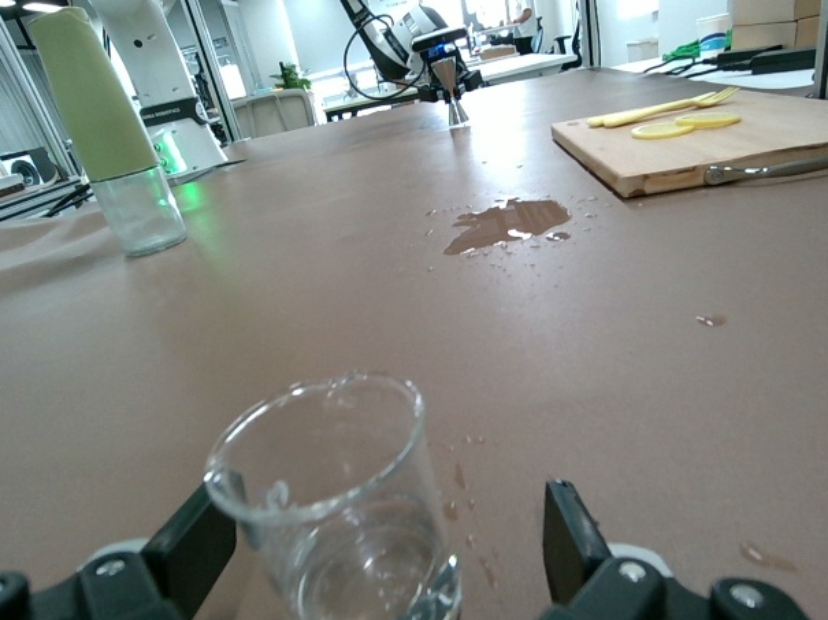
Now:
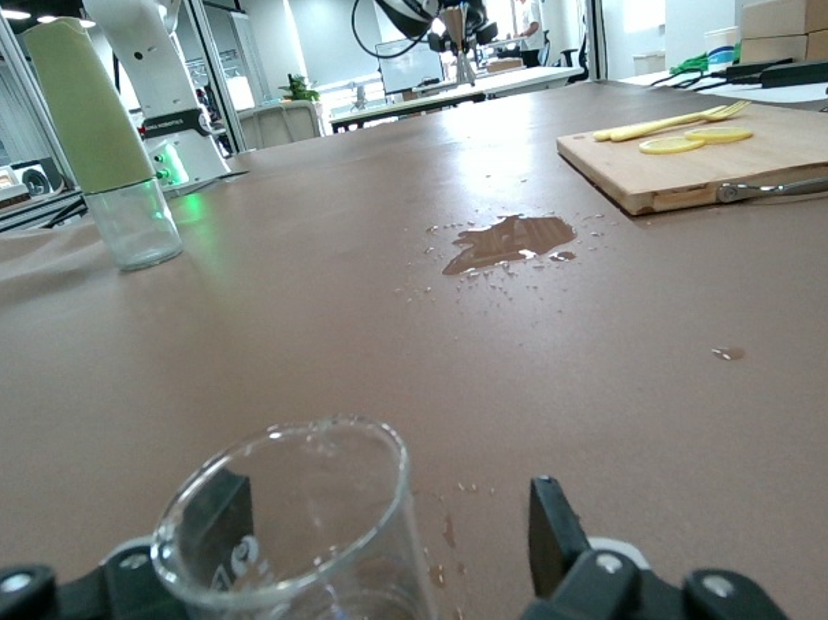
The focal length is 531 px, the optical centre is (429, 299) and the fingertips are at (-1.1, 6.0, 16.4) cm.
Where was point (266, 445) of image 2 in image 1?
[289, 401]
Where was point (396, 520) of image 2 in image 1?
[412, 459]
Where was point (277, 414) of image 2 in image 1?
[294, 379]
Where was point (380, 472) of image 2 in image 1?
[396, 420]
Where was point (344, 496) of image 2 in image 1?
[363, 442]
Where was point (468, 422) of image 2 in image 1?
[473, 384]
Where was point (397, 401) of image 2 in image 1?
[407, 367]
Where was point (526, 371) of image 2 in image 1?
[525, 339]
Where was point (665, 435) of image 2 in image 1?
[653, 391]
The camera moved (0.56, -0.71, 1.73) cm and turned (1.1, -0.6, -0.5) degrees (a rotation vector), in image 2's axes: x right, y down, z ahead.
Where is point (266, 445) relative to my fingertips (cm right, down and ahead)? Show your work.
In image 1: (289, 401)
Lens distortion: small
Without the rotation = (289, 401) rotated by (-1.1, 0.6, 0.5) degrees = (293, 410)
Disparity in y = 410 - 445 = -35 px
Pixels from centre = 410 - 299 = 111 px
Depth = (focal length * move down - pixels from centre * move ahead) / disparity = (531 * (-0.71) - 111 * 1.73) / (-35) = (-377.01 - 192.03) / (-35) = -569.04 / (-35) = 16.3 cm
Right of the camera = (x - centre x) * depth / focal length = (266 - 429) * 16.3 / 531 = -5.0 cm
Down from the camera = (y - centre y) * depth / focal length = (445 - 299) * 16.3 / 531 = 4.5 cm
Offset = (right, down, depth) - fingertips = (-5.0, 4.5, 16.3) - (-1.1, 6.0, 16.4) = (-3.9, -1.5, -0.1) cm
Between the fingers? maybe
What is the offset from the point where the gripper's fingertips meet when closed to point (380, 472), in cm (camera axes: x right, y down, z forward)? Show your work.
In image 1: (396, 420)
Lens distortion: small
Without the rotation = (396, 420) rotated by (-1.1, 0.6, 0.5) degrees = (400, 430)
Disparity in y = 430 - 472 = -42 px
Pixels from centre = 430 - 299 = 131 px
Depth = (focal length * move down - pixels from centre * move ahead) / disparity = (531 * (-0.71) - 131 * 1.73) / (-42) = (-377.01 - 226.63) / (-42) = -603.64 / (-42) = 14.4 cm
Right of the camera = (x - centre x) * depth / focal length = (380 - 429) * 14.4 / 531 = -1.3 cm
Down from the camera = (y - centre y) * depth / focal length = (472 - 299) * 14.4 / 531 = 4.7 cm
Offset = (right, down, depth) - fingertips = (-1.3, 4.7, 14.4) - (-1.1, 6.0, 16.4) = (-0.2, -1.3, -2.0) cm
Between the fingers? maybe
